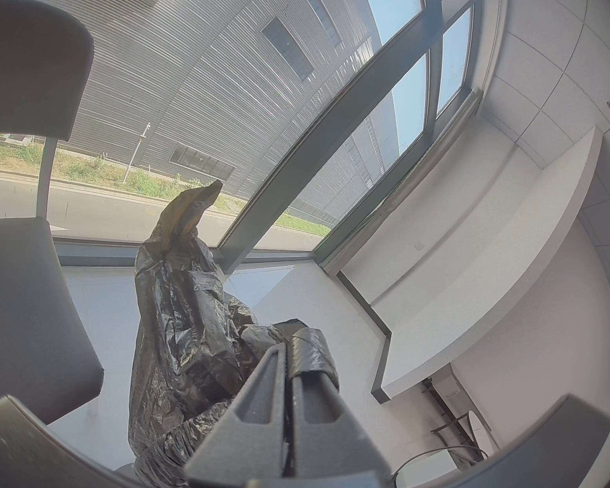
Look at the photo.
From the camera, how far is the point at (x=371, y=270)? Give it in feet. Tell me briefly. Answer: The depth is 8.4 ft.
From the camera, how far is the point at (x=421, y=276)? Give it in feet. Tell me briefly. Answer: The depth is 7.6 ft.
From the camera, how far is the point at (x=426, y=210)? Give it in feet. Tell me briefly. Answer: The depth is 7.5 ft.
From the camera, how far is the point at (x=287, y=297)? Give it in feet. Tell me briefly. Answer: The depth is 5.0 ft.
